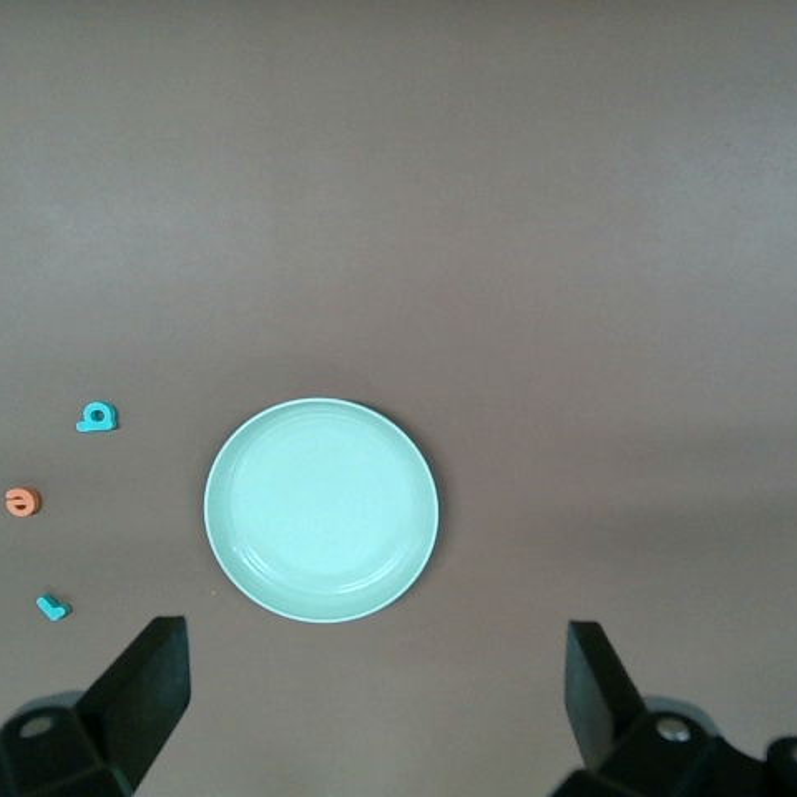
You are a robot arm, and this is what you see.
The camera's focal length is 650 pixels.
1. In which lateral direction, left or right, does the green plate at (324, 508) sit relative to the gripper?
left
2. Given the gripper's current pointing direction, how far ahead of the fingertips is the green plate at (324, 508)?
396 millimeters
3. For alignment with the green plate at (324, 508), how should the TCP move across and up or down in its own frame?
left: 75 millimeters, down: 81 millimeters
